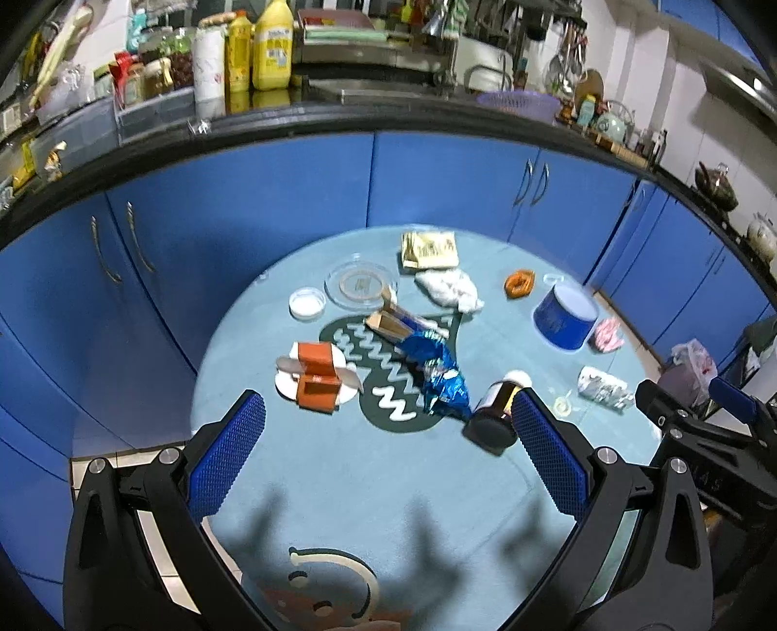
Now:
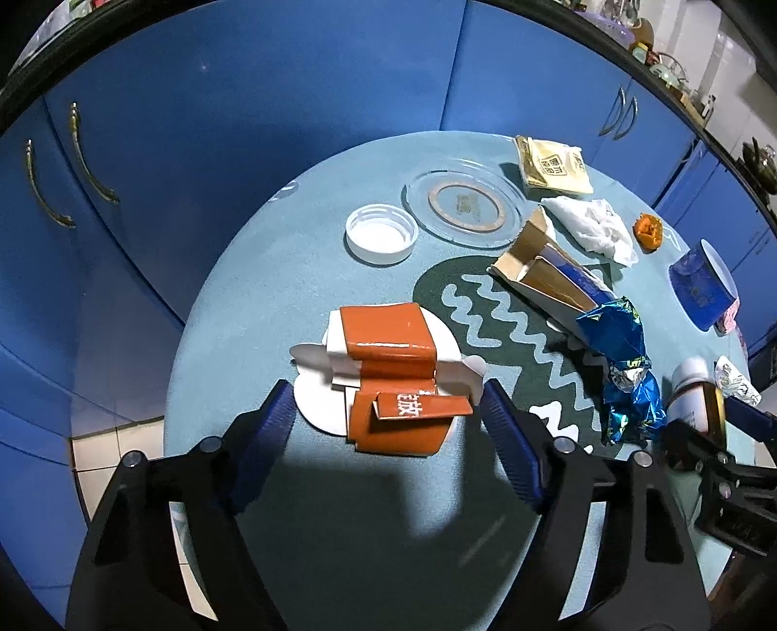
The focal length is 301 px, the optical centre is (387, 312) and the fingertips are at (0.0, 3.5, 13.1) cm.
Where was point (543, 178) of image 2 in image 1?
[418, 260]
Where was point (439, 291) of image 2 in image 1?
[333, 333]
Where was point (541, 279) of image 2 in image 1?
[387, 325]
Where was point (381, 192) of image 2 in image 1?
[313, 279]
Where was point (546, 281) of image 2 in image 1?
[389, 326]
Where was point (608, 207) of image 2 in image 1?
[462, 273]
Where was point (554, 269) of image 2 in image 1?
[392, 319]
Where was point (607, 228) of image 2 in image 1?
[454, 288]
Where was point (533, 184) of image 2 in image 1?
[407, 266]
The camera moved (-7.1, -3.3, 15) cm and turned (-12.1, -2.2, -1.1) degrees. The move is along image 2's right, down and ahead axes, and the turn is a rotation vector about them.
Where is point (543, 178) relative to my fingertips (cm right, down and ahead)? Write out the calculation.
In image 1: (418, 260)
Lens distortion: too large to triangulate
Depth by eye: about 20.0 cm
Right of the camera: about 12.5 cm
Down from the camera: about -10.8 cm
Offset = (right, down, depth) - fingertips = (12.5, -10.8, 20.0) - (0.0, 3.5, 13.1) = (12.5, -14.3, 6.9) cm
Would closing now pinch that exact spot? no
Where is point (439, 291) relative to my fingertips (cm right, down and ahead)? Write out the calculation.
In image 1: (333, 333)
Lens distortion: small
With the camera's turn undone = (333, 333) rotated by (12.1, 2.2, 1.1) degrees = (345, 268)
Disparity in x = 345 - 439 = -94 px
Pixels from centre = 345 - 387 = -42 px
Depth = (focal length * move right - pixels from centre * move ahead) / disparity = (301 * (-7.1) - (-42) * 15) / (-94) = (-2137.1 - (-630)) / (-94) = -1507.1 / (-94) = 16.0 cm
Right of the camera = (x - centre x) * depth / focal length = (439 - 387) * 16.0 / 301 = 2.8 cm
Down from the camera = (y - centre y) * depth / focal length = (291 - 312) * 16.0 / 301 = -1.1 cm
Offset = (right, down, depth) - fingertips = (2.8, -1.1, 16.0) - (0.0, 3.5, 13.1) = (2.8, -4.6, 2.9) cm
Would closing now pinch that exact spot? no
